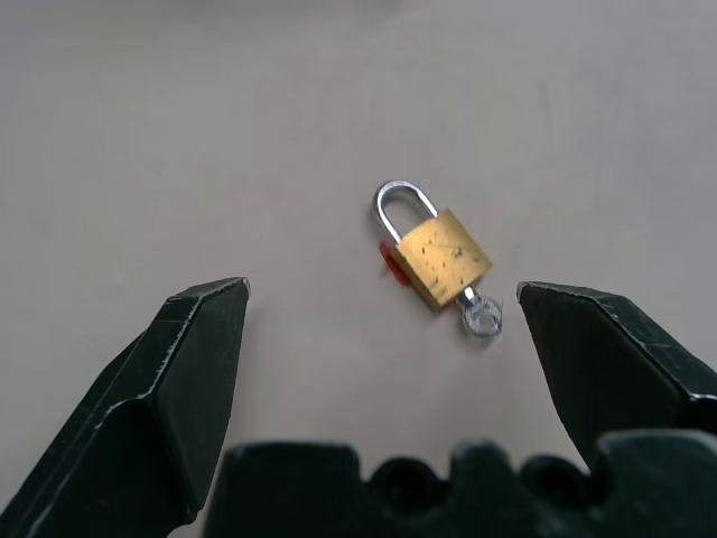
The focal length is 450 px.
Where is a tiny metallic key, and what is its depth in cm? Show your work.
Pixel: (441, 260)
Edge pixels: (382, 185), (499, 331)
Size in pixels = sqrt((499 - 382)^2 + (331 - 185)^2) = 187 px
Actual size ≈ 5.6 cm
Depth = focal length * actual size / size in pixels = 450 * 5.6 / 187 = 13.5 cm
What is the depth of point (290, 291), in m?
0.123
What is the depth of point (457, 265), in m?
0.132
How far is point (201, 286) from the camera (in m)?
0.096
